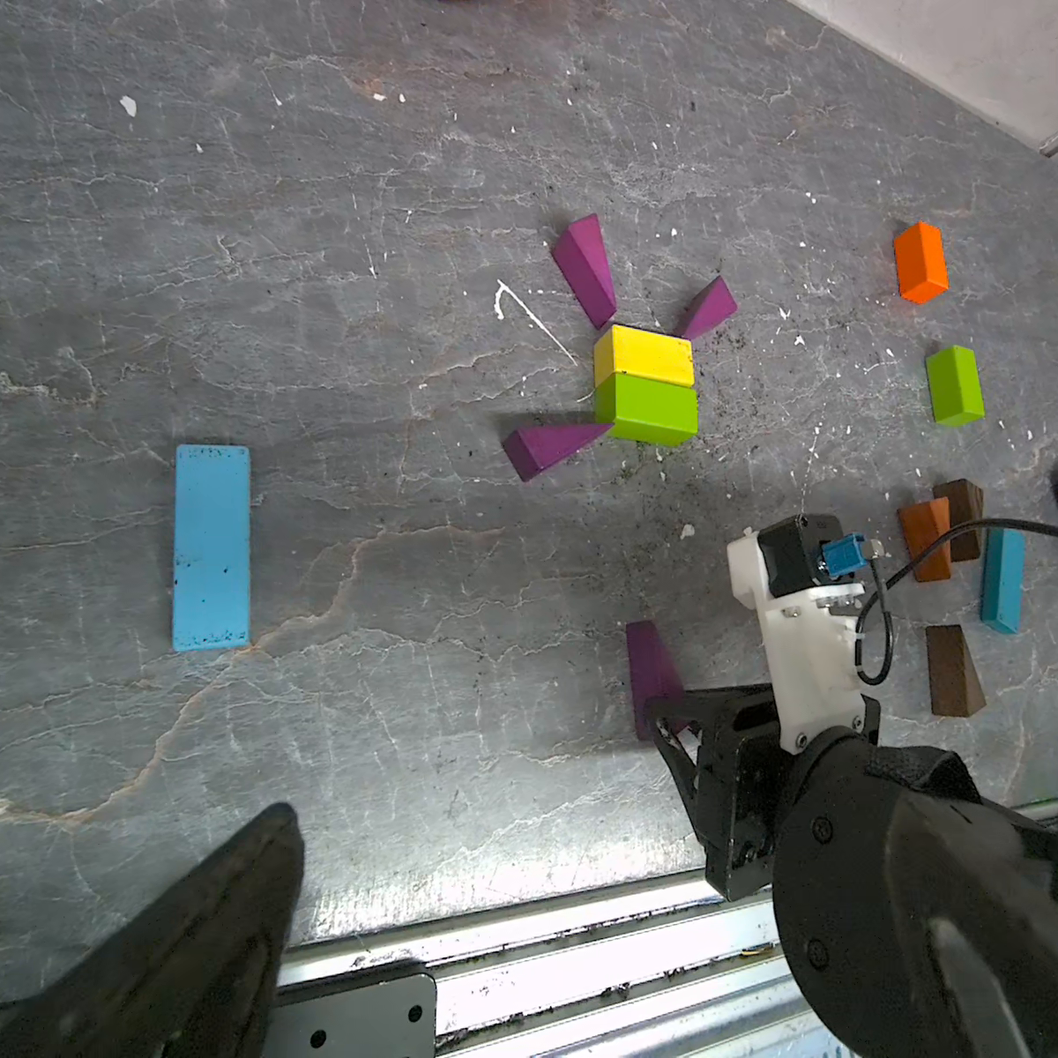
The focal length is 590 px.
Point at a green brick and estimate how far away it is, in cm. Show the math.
Location: (653, 409)
Opposite edges: (597, 402), (697, 418)
Size in pixels = sqrt((697 - 597)**2 + (418 - 402)**2) = 101 px
Physical size ~ 6.5 cm
Depth = focal length * physical size / size in pixels = 590 * 6.5 / 101 = 38.0 cm
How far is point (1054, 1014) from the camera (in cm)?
6.2
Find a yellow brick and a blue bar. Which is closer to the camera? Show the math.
Yellow brick: pixel (641, 354), depth ~ 36.9 cm
Blue bar: pixel (212, 468), depth ~ 26.9 cm
Compare the depths: 26.9 < 36.9
Answer: blue bar
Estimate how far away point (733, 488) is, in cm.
41.6
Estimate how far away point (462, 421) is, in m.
0.340
